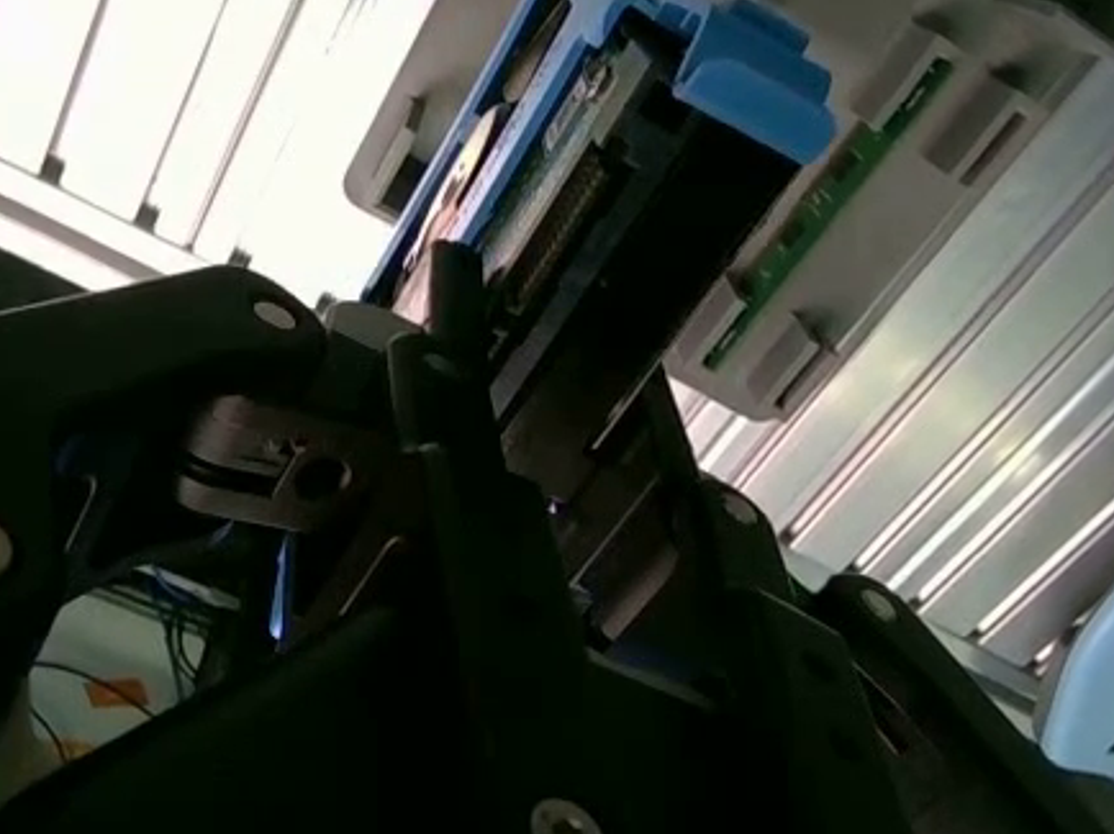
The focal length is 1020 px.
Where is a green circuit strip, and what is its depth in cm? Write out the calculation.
Pixel: (866, 147)
Edge pixels: (744, 302), (937, 59)
Size in the image = sqrt((937 - 744)^2 + (302 - 59)^2) = 310 px
True size ≈ 10.4 cm
Distance from the camera = focal length * true size / size in the image = 1020 * 10.4 / 310 = 34.2 cm
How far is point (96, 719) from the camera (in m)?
1.494
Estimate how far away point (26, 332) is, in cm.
9.3
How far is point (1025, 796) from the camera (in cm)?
9.9
